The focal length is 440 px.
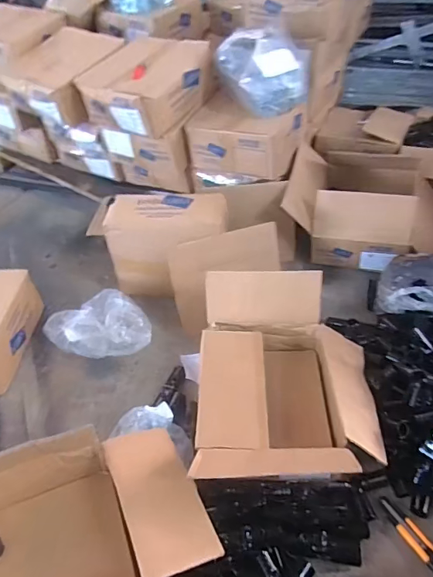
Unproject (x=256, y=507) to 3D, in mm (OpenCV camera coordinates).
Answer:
(73, 402, 802)

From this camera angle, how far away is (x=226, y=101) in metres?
1.338

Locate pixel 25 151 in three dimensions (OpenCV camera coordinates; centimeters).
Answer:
(-72.4, -52.1, 166.0)

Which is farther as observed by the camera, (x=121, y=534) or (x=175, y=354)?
(x=175, y=354)

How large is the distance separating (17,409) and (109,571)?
46.1 centimetres

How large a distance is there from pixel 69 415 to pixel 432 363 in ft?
2.715

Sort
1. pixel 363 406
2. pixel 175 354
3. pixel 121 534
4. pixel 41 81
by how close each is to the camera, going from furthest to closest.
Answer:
pixel 41 81
pixel 175 354
pixel 363 406
pixel 121 534

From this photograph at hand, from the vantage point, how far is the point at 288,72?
1187 millimetres

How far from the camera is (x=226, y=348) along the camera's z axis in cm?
98.8

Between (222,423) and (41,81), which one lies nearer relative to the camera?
(222,423)

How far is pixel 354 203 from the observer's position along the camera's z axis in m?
1.262

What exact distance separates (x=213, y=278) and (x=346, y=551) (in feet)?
1.906

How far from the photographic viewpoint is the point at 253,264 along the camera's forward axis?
117.4 centimetres

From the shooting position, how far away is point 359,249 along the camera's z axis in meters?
1.294

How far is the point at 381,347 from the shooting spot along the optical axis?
1.037m

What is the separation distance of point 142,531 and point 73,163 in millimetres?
1297

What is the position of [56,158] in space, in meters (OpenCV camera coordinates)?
(-0.597, -0.487, 1.635)

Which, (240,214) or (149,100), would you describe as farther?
(240,214)

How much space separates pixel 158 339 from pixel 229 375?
295 millimetres

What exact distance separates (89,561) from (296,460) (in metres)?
0.396

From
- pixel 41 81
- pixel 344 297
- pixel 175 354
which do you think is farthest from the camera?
pixel 41 81

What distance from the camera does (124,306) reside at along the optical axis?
1113 millimetres

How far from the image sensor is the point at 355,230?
128.6cm
